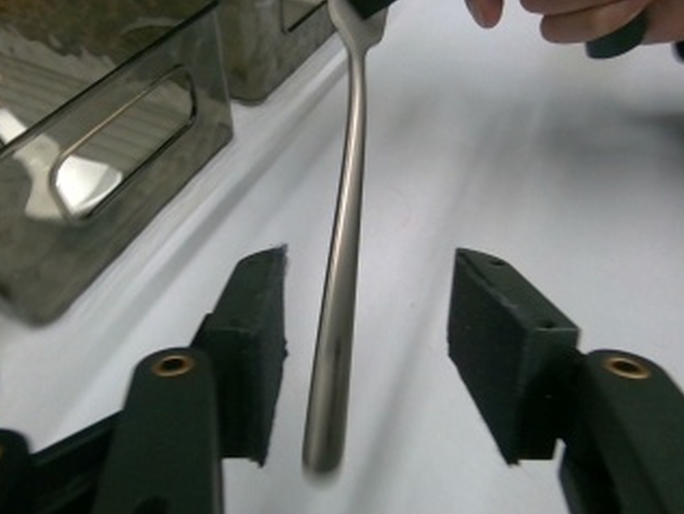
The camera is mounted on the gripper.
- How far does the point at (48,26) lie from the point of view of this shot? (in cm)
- 28.1 cm
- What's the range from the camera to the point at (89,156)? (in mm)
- 248 mm
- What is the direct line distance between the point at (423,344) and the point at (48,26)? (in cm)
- 29.3 cm
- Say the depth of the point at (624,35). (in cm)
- 22.4 cm
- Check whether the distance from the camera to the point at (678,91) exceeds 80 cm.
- no
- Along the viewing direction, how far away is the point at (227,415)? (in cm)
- 7.3 cm
